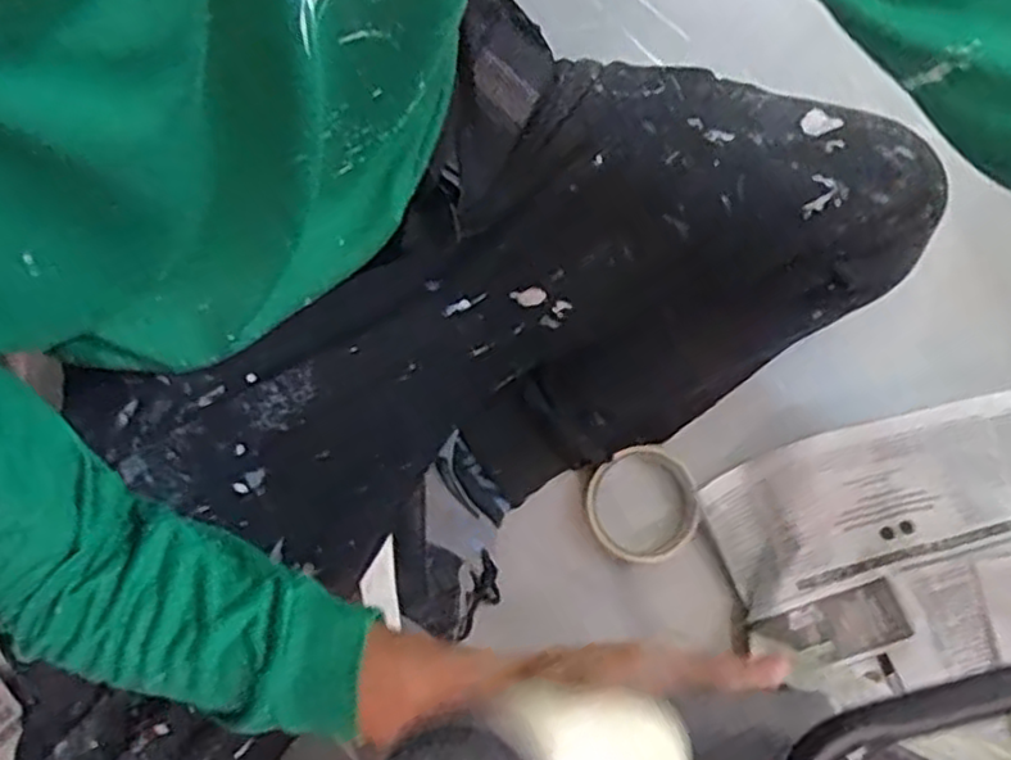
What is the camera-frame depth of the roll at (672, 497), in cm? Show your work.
Edge pixels: (641, 445), (641, 563)
Actual span across the line of sight ≈ 9.2 cm
Span in pixels = 563 - 445 = 118 px
Focal length ≈ 850 px
Distance = focal length * actual span / span in pixels = 850 * 9.2 / 118 = 66.3 cm
